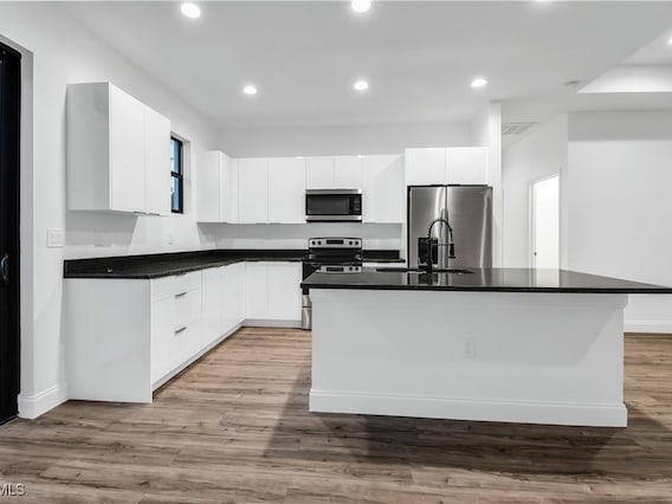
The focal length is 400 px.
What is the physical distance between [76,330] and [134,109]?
5.52ft

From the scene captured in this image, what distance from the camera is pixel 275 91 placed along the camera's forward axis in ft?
13.9

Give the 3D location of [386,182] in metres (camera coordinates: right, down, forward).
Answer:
(0.64, -0.88, 5.13)

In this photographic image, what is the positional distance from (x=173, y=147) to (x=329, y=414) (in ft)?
11.8

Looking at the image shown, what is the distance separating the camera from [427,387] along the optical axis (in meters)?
2.55

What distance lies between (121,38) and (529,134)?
5393 mm

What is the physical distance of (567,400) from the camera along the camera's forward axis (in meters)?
2.48

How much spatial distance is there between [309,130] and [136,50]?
2682 millimetres

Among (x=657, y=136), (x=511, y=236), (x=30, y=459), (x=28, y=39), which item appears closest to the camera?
(x=30, y=459)

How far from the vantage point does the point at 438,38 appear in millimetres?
3140

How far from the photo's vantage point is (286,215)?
5257 mm

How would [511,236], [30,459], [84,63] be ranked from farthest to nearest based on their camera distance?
[511,236], [84,63], [30,459]

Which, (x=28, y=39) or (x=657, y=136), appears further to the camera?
(x=657, y=136)

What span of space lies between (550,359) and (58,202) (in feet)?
11.0

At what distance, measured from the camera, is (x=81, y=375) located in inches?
108

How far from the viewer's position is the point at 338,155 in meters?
5.52

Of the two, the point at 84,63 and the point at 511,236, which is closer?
the point at 84,63

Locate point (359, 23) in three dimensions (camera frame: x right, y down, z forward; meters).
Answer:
(0.16, -1.66, 2.90)

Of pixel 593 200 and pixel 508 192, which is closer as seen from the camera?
pixel 593 200

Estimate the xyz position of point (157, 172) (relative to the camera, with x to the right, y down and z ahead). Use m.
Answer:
(-1.52, -0.68, 3.36)

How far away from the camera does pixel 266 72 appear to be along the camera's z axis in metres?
3.74

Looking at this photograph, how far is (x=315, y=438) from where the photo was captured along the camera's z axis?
2.28 metres

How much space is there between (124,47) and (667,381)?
202 inches
